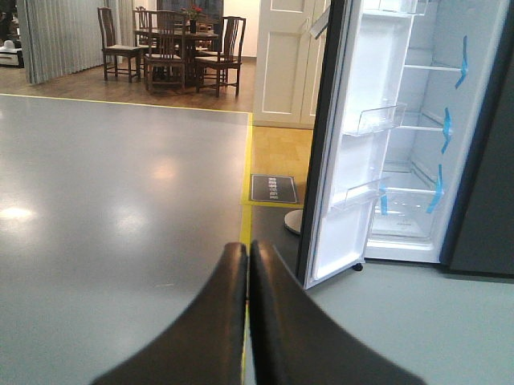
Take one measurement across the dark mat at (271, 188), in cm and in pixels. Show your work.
Actual span ≈ 28.9 cm
Opposite edges: (250, 187), (296, 190)
Span in the image = sqrt((296 - 250)^2 + (190 - 187)^2) = 46 px
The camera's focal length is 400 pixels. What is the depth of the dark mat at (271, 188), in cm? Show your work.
Depth = focal length * actual span / span in the image = 400 * 28.9 / 46 = 251.3 cm
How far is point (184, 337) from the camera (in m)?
0.070
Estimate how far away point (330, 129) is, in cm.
127.5
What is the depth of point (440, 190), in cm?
172.3
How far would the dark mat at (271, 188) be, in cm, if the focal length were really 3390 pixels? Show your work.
Depth = focal length * actual span / span in the image = 3390 * 28.9 / 46 = 2129.8 cm
